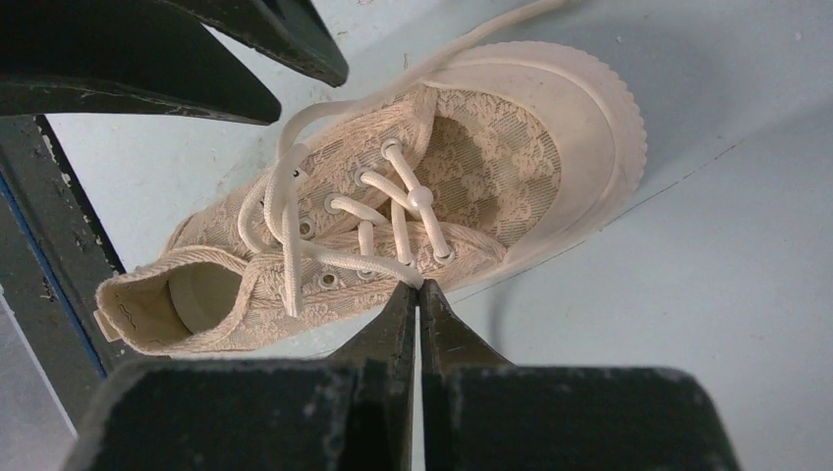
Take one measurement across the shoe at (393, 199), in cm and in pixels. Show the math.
True size ≈ 23.9 cm
Edge pixels: (108, 336), (626, 88)
Size in pixels = √((626 − 108)² + (336 − 88)²) = 574 px
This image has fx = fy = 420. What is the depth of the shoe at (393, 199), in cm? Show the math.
Depth = focal length × true size ÷ size in pixels = 420 × 23.9 ÷ 574 = 17.5 cm
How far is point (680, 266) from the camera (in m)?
0.191
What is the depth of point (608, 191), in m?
0.150
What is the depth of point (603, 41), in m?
0.182
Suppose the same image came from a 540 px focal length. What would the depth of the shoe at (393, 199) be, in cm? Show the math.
Depth = focal length × true size ÷ size in pixels = 540 × 23.9 ÷ 574 = 22.5 cm
